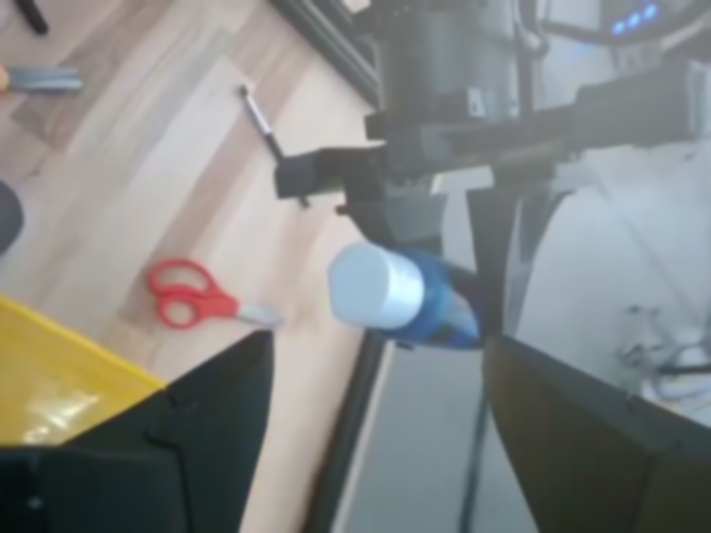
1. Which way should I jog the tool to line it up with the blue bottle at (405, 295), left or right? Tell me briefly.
Right, judging by the image.
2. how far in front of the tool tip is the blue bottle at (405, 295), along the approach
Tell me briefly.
1.7 in.
